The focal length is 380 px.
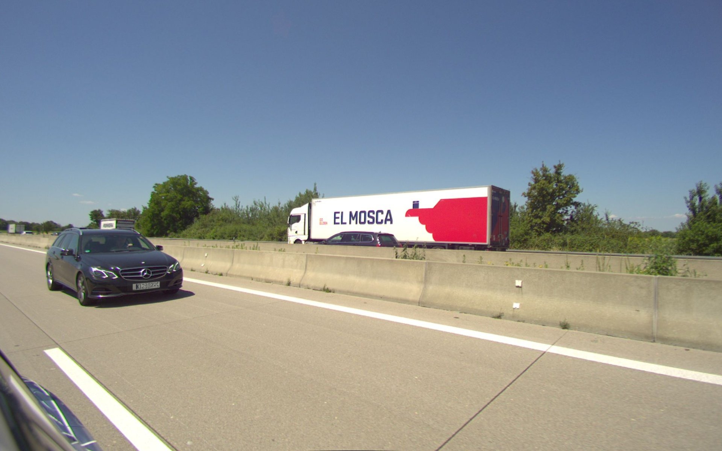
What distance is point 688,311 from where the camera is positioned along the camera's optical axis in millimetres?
4711

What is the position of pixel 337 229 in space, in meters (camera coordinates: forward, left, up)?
(25.83, 1.26, -0.37)

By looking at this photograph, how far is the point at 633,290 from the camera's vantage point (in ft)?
16.8

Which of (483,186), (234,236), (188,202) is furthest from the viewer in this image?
(188,202)

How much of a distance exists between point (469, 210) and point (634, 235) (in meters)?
18.2

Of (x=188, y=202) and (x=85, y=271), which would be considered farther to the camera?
(x=188, y=202)

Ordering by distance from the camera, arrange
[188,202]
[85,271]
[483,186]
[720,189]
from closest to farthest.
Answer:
[85,271] → [483,186] → [720,189] → [188,202]

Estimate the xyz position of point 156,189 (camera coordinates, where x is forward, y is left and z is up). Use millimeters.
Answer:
(75181, 39939, 6674)

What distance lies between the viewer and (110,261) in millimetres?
10110

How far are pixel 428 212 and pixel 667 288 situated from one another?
53.3 feet

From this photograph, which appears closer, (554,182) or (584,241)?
(584,241)

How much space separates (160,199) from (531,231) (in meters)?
74.0

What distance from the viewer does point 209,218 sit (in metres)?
67.1

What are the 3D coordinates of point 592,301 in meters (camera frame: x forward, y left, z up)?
(5.42, -3.43, -1.09)

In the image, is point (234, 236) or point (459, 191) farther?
point (234, 236)

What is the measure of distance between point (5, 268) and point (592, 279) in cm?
2015

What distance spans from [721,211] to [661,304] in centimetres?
2551

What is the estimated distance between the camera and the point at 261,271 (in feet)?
34.8

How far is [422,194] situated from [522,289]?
15.6 metres

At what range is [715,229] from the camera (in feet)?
69.5

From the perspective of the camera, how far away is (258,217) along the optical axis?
69.4 m

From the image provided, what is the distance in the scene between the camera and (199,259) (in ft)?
43.5

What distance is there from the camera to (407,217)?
866 inches
